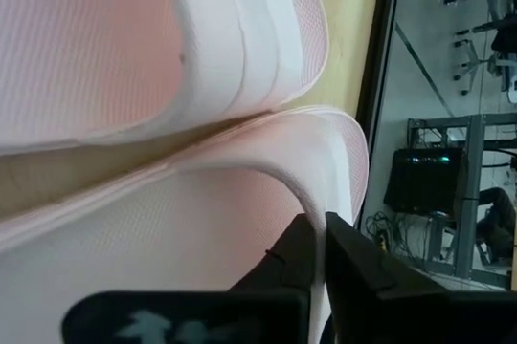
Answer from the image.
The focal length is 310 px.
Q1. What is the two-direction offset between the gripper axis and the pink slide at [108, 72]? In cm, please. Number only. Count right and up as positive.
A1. (-6.7, 5.2)

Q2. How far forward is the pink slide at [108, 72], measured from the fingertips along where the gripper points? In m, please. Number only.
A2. 0.006

